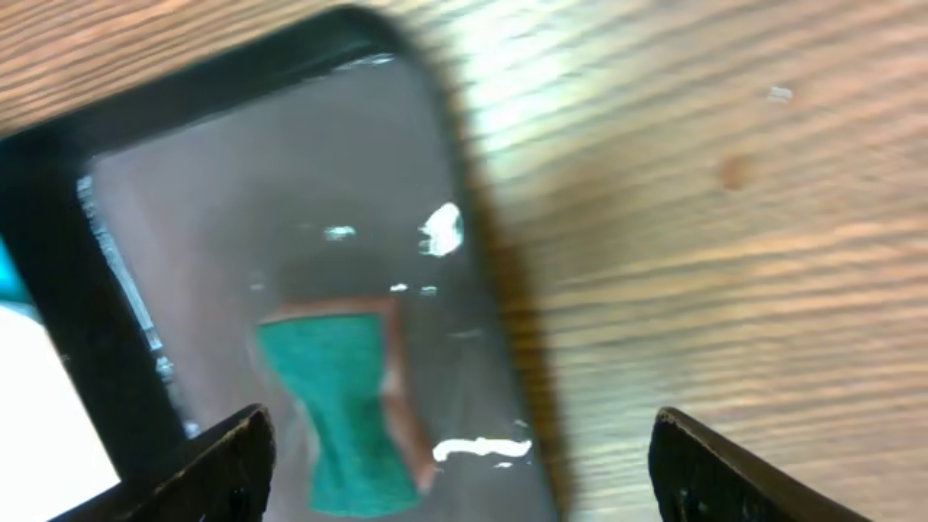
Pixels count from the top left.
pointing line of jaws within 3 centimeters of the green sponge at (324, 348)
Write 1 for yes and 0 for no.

0

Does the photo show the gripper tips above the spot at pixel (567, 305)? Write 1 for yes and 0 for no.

0

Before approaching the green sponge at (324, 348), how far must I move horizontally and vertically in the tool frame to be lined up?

left 5.5 centimeters / down 4.0 centimeters

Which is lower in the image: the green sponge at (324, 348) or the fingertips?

the fingertips

